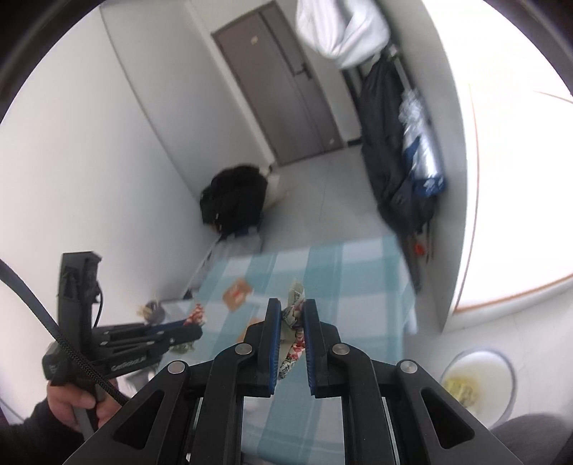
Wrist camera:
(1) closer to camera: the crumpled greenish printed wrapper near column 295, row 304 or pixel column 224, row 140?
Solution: The crumpled greenish printed wrapper near column 295, row 304
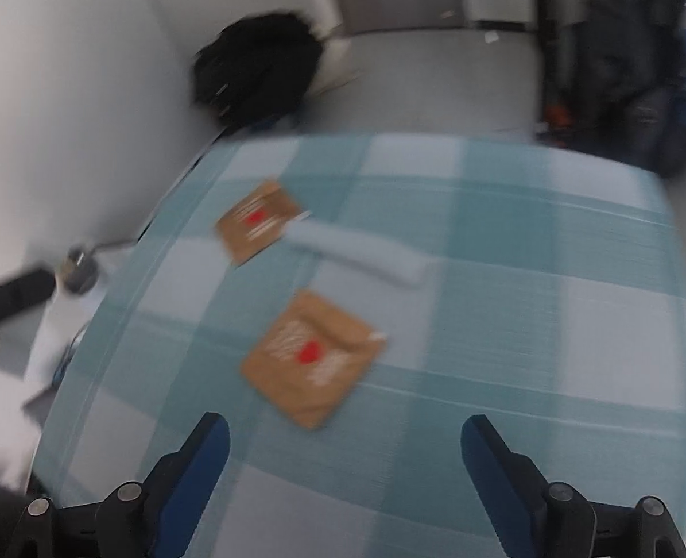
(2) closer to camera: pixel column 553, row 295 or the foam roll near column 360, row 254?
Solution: Pixel column 553, row 295
